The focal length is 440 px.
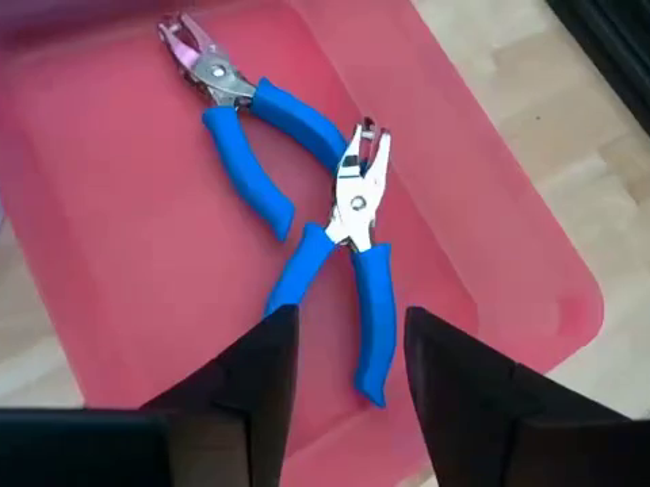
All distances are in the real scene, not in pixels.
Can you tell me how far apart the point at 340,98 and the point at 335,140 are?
0.162ft

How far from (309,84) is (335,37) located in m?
0.031

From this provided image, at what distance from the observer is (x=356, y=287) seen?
0.208m

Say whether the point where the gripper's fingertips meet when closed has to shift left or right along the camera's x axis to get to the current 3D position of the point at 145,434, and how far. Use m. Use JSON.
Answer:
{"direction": "left", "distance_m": 0.020}

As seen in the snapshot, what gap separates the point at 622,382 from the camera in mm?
253

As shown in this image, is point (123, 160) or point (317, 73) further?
point (317, 73)

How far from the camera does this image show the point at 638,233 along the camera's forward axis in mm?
293

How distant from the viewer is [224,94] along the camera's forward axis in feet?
0.732

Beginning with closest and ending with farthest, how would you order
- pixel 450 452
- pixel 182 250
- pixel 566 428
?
pixel 566 428 → pixel 450 452 → pixel 182 250

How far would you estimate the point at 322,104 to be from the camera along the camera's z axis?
0.257 metres

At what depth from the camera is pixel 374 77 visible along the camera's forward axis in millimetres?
244

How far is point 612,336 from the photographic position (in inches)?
10.30

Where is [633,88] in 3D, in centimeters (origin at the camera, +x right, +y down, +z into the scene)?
(22.5, -11.4, 32.8)

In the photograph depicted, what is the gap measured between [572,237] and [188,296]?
231mm

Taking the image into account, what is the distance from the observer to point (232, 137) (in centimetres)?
21.1

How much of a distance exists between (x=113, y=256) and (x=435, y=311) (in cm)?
16.3

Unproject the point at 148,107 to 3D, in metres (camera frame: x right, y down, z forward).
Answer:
(-0.093, -0.072, 0.227)

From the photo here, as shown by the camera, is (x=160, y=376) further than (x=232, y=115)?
No

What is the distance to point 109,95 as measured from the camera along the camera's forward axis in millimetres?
223

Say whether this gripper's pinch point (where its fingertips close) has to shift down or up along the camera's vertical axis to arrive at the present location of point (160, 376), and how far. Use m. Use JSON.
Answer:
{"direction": "down", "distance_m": 0.038}

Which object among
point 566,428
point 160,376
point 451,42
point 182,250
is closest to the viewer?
point 566,428

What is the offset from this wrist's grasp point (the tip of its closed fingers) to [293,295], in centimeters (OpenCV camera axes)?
(-2.0, 0.3, 8.6)

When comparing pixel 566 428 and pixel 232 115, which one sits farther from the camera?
pixel 232 115

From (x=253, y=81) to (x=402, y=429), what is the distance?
0.663 ft

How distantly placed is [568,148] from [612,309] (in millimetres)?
109

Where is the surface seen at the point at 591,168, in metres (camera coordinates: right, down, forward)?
(0.179, -0.051, 0.301)

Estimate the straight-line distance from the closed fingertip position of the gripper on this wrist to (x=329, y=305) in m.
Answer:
0.112
